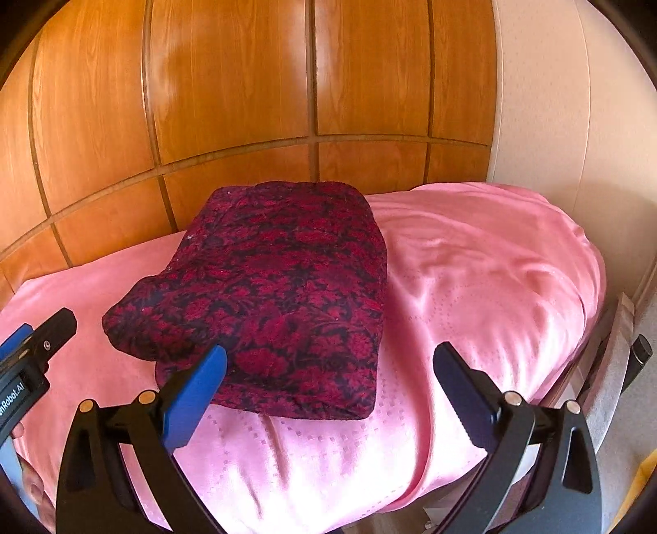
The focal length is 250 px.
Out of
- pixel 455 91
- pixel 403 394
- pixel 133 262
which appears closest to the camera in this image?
pixel 403 394

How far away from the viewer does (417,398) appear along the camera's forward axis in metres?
0.170

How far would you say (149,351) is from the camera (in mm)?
109

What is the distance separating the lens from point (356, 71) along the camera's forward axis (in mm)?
375

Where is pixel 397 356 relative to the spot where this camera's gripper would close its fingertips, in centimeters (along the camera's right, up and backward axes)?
(5.9, -3.1, -7.3)

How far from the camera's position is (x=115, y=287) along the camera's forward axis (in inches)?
10.68

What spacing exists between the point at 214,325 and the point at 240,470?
0.113 metres

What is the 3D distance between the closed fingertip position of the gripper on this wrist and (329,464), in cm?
9.2

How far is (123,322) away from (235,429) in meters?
0.111

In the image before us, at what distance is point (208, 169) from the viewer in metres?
0.437

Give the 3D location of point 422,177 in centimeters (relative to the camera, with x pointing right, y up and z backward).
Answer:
(25.8, 27.1, -61.2)

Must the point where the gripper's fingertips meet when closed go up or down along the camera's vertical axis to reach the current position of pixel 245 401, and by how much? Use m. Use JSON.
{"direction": "down", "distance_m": 0.036}

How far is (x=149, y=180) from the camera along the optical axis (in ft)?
1.302

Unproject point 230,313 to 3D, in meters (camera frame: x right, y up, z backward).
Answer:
(-0.050, -0.018, -0.123)

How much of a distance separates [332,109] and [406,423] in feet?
1.722

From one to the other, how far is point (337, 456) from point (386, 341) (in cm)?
10.9

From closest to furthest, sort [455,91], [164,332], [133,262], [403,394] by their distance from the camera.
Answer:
[164,332] < [403,394] < [133,262] < [455,91]

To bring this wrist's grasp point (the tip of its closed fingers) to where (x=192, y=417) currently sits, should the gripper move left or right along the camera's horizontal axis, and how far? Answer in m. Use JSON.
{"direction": "left", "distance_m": 0.050}

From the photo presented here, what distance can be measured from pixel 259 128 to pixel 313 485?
531 millimetres

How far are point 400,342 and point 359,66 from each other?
1.645 ft

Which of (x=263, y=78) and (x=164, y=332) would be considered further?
(x=263, y=78)

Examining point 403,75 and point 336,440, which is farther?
point 403,75

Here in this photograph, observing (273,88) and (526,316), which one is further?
(273,88)

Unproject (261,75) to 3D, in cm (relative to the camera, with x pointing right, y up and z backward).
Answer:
(-11.9, 36.7, -33.7)

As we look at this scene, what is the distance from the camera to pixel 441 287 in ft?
0.868

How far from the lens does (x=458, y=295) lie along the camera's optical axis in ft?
0.832

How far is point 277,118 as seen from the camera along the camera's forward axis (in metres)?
0.411
